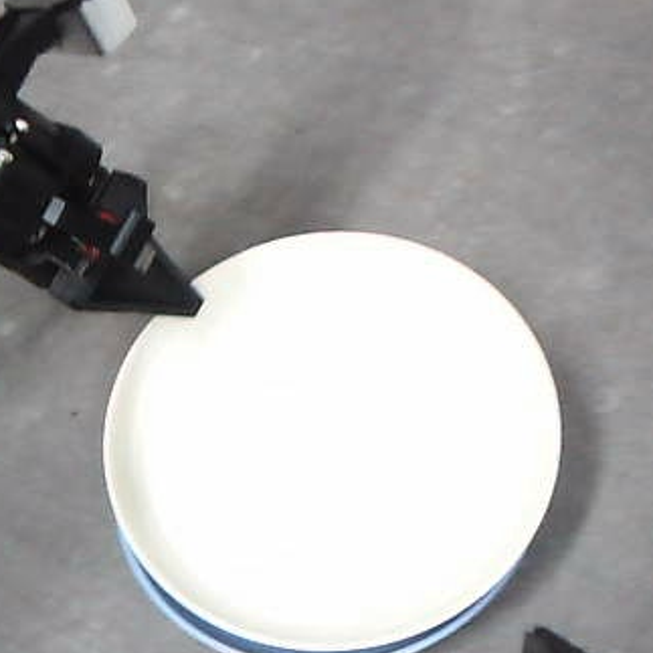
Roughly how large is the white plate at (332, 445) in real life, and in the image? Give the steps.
Real size ≈ 20.6 cm
Edges: (104, 441), (558, 441)
Size in pixels = 558 - 104 = 454 px
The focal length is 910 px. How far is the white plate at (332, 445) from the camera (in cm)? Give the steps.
Depth = focal length · real size / size in pixels = 910 · 20.6 / 454 = 41.3 cm
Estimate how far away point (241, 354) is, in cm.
45.1
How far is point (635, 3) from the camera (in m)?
0.598
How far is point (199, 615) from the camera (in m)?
0.391
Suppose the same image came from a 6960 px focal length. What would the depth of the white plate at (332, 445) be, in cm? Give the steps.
Depth = focal length · real size / size in pixels = 6960 · 20.6 / 454 = 315.8 cm
